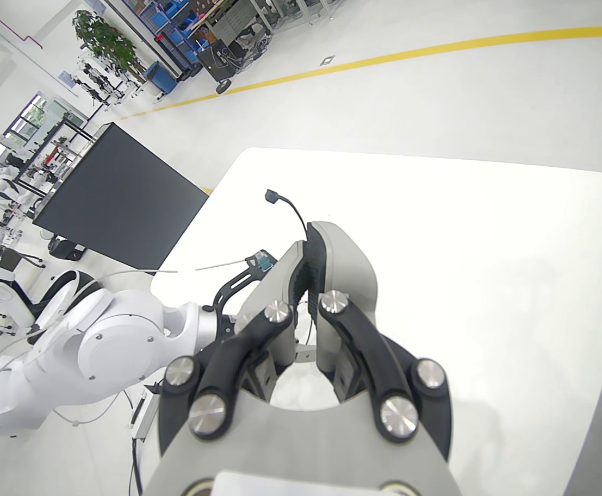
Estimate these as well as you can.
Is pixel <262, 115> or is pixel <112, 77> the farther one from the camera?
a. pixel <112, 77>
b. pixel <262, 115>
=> a.
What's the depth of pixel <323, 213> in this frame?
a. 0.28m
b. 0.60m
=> b.
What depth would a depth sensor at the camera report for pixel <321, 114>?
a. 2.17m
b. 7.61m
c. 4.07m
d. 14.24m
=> a.
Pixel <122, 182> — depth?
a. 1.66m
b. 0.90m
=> a.
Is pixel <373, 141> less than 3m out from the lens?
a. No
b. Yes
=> b.
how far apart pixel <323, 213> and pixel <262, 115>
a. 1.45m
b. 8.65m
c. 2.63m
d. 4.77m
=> c.
